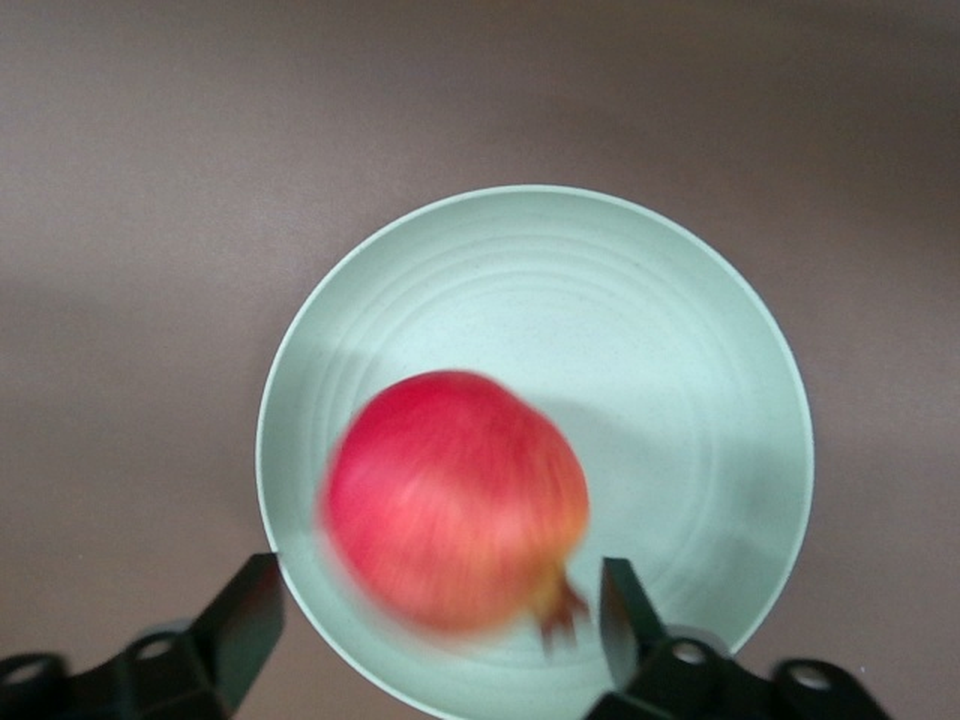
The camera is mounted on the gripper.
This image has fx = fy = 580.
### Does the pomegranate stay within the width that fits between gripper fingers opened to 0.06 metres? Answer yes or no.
No

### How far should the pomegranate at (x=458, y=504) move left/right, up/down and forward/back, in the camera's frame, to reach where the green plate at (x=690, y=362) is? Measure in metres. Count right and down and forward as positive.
[+0.101, -0.048, +0.063]

